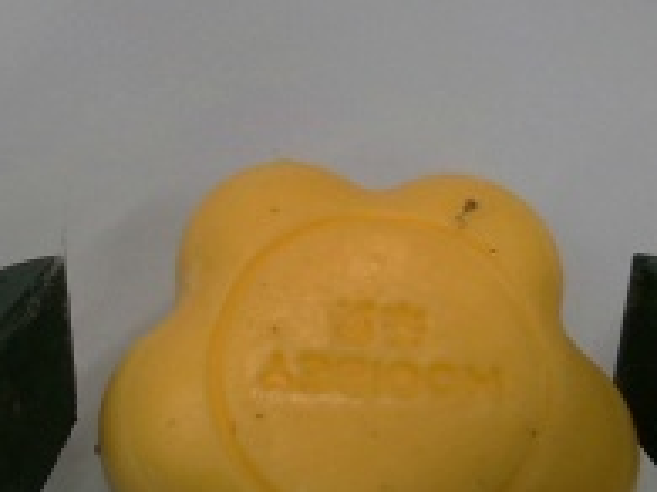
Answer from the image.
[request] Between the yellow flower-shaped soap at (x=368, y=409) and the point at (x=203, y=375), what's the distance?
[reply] roughly 0.7 inches
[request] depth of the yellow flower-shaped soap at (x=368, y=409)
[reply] roughly 3.2 inches
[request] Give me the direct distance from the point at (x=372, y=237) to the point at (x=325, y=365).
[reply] roughly 0.7 inches
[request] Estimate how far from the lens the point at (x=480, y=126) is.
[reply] roughly 5.6 inches
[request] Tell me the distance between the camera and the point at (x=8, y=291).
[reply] roughly 3.2 inches
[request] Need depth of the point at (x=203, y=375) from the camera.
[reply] roughly 3.2 inches
